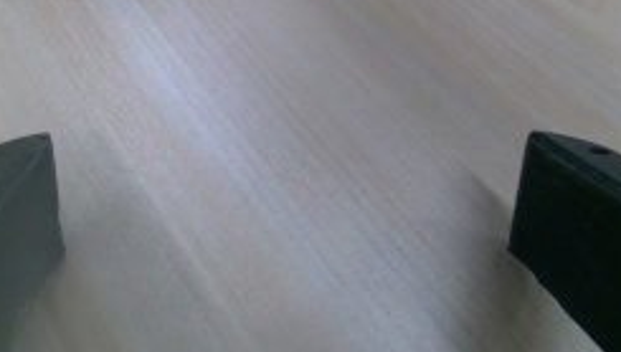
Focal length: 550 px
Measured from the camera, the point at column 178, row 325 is 3.7in away.
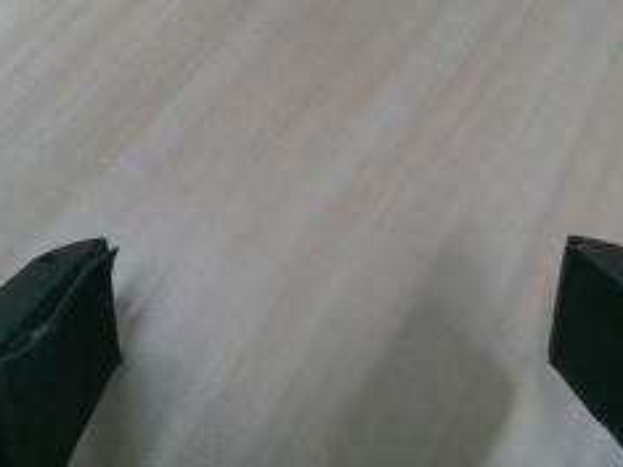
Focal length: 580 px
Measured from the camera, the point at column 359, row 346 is 4.2in away.
